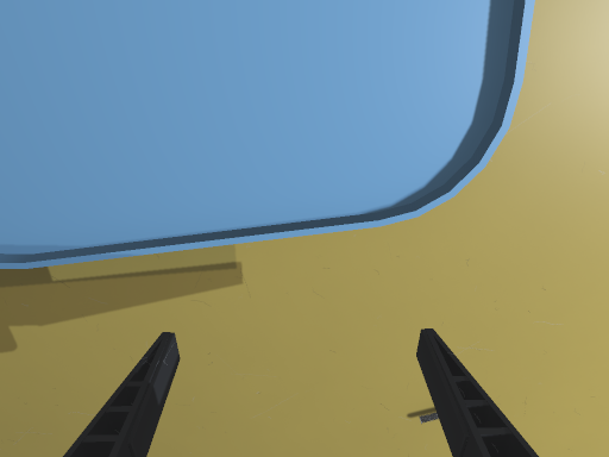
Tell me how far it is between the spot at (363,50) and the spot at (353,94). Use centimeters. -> ~1.5 centimeters
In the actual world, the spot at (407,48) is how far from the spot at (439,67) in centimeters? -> ~1.4 centimeters
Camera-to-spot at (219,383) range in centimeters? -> ~21.7 centimeters
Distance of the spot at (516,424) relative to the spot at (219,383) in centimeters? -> ~18.8 centimeters
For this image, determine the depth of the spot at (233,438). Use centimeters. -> ~24.3 centimeters
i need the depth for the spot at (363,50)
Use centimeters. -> ~13.1 centimeters
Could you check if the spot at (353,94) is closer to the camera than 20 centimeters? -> yes
